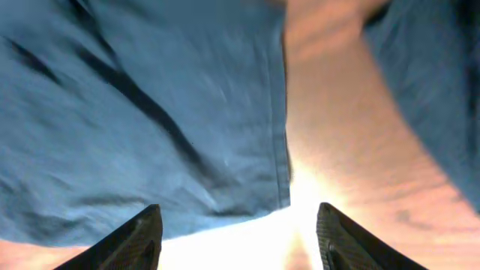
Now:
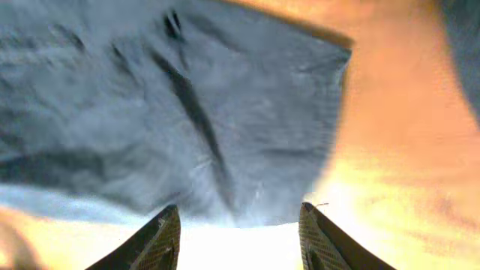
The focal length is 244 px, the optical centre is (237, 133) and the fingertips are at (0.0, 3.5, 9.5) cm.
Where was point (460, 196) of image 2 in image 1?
[418, 207]
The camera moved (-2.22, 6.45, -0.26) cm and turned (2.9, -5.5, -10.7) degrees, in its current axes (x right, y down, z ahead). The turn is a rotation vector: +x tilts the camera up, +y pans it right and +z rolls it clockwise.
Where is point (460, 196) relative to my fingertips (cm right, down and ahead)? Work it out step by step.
Match in image 1: (418, 207)
Lens distortion: small
With the camera's turn undone = (418, 207) rotated by (-2.9, 5.5, 10.7) degrees = (441, 265)
Parallax in y = 265 - 196 = 69 px
Pixels from centre = 265 - 133 = 132 px
Depth = (focal length * move down - pixels from centre * move ahead) / parallax = (244 * 6.45 - 132 * (-0.26)) / 69 = (1573.8 - (-34.32)) / 69 = 1608.12 / 69 = 23.3 cm
Right of the camera ≈ 21.6 cm
Down from the camera ≈ 6.1 cm
Offset = (right, down, depth) - fingertips = (21.6, 6.1, 23.3) - (0.0, 3.5, 9.5) = (21.6, 2.6, 13.8) cm
Would closing now pinch that exact spot? no
